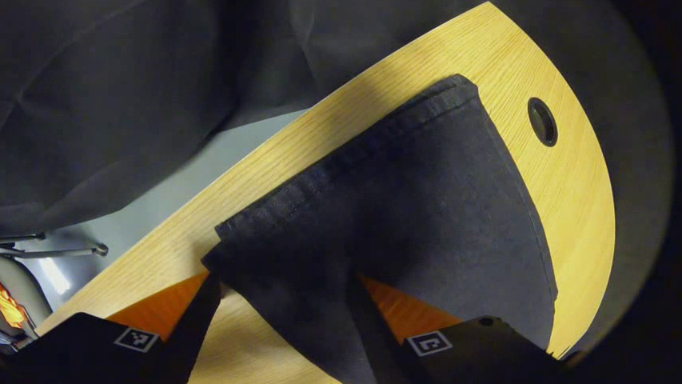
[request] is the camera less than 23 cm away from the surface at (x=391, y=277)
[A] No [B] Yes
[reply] B
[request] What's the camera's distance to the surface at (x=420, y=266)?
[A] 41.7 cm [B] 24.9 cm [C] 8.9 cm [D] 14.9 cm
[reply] D
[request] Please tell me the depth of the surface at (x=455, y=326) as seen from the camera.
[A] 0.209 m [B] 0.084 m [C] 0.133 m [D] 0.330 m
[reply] B
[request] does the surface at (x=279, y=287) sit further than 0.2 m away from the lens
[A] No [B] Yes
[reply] A
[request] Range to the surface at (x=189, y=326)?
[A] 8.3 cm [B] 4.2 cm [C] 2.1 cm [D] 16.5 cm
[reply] A
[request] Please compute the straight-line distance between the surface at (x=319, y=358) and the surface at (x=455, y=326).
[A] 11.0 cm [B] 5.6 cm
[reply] A
